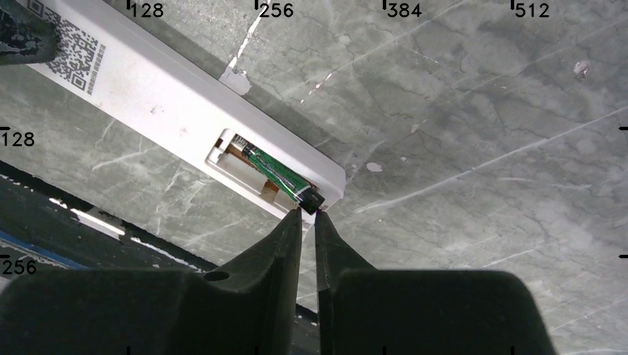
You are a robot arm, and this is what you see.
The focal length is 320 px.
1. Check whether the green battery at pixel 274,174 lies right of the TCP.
nope
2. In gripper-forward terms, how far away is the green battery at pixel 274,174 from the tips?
approximately 1.2 centimeters
